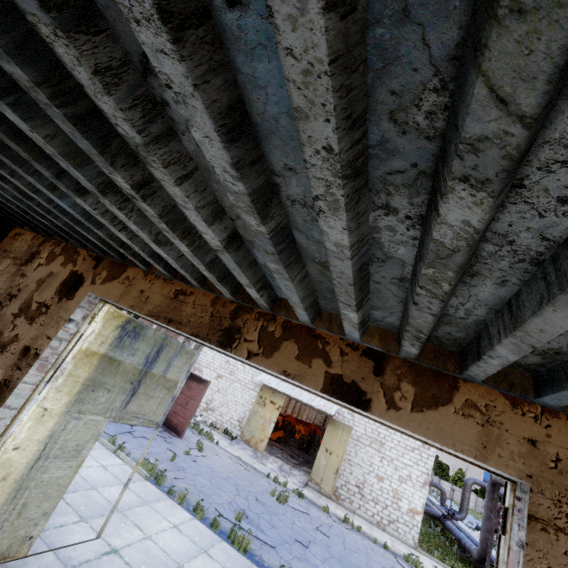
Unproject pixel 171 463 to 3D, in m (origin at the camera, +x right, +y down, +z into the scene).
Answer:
(-4.35, 6.96, 11.00)

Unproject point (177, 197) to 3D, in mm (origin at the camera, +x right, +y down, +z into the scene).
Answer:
(-692, -560, 1838)

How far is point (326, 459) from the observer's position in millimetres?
17812

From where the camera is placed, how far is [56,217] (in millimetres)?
3875

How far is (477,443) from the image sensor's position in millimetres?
2324

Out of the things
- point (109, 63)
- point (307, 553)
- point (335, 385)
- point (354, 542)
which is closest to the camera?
point (109, 63)

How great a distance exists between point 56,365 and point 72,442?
144cm

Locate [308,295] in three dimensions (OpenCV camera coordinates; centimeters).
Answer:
(23, 10, 262)

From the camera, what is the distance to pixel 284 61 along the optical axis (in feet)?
2.73

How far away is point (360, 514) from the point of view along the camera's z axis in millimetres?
16797

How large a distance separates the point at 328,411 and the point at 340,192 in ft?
64.3

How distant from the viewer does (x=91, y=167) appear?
7.20 ft

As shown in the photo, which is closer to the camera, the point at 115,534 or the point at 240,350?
the point at 240,350

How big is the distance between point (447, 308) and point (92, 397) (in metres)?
5.48

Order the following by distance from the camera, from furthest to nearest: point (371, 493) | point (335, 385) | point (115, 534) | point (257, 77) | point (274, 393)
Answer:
point (274, 393) → point (371, 493) → point (115, 534) → point (335, 385) → point (257, 77)

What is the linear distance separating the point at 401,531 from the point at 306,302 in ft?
66.2

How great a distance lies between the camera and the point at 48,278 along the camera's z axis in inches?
191

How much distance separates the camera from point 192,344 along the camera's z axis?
53219mm

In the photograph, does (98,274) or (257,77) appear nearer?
(257,77)

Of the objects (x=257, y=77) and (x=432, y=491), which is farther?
(x=432, y=491)

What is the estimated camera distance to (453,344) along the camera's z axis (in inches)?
95.6

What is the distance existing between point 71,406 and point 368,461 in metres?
18.5

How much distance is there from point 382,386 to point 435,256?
5.92 feet
